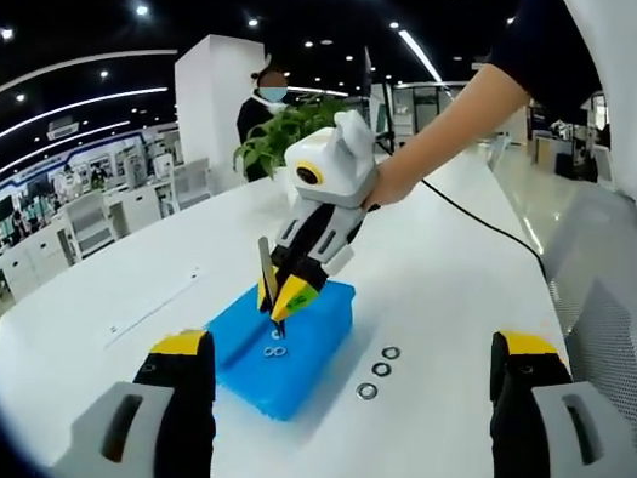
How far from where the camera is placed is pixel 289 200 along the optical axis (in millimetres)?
828

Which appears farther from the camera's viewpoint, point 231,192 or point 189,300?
point 231,192

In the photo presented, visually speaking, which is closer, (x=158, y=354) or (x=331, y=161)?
(x=158, y=354)

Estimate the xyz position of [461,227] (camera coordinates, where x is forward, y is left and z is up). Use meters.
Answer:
(0.484, -0.303, 0.021)

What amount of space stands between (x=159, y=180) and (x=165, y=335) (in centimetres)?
279.7

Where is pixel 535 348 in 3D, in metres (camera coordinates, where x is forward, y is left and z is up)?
(0.067, -0.083, -0.046)

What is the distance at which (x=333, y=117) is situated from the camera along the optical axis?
0.677 metres

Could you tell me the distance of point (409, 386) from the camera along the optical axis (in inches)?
7.95

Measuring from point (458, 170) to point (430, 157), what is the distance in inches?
37.27

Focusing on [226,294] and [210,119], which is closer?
[226,294]

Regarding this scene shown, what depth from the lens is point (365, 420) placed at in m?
0.178

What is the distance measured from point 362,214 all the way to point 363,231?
31.9 centimetres

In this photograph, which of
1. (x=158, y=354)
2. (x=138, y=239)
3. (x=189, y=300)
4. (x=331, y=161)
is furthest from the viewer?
(x=138, y=239)

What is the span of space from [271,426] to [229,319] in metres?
0.130

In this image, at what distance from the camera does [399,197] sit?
0.276 m

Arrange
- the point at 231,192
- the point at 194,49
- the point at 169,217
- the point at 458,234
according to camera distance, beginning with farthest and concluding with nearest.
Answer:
the point at 194,49 → the point at 231,192 → the point at 169,217 → the point at 458,234

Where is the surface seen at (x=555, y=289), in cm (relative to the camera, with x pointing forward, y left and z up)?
(25.9, -35.3, -8.7)

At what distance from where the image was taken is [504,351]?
2.88 inches

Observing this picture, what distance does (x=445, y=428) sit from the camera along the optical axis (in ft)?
0.489

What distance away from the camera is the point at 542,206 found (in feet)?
7.757

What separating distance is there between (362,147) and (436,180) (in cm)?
79.9

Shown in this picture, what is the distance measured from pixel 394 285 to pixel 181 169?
8.304 feet

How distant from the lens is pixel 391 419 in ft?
0.571
